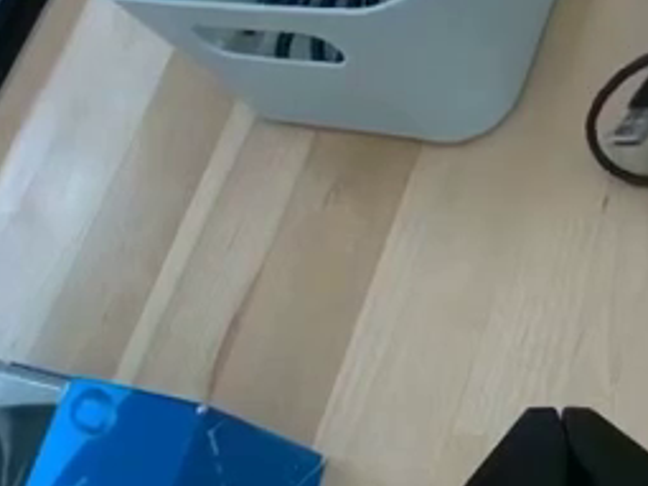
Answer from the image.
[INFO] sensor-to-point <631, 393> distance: 25.0 centimetres
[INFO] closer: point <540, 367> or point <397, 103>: point <540, 367>
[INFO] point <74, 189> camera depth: 41.7 centimetres
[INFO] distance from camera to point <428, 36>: 27.2 centimetres
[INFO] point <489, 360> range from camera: 27.9 centimetres
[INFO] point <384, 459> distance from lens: 28.0 centimetres
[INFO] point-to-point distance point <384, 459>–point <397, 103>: 13.0 centimetres
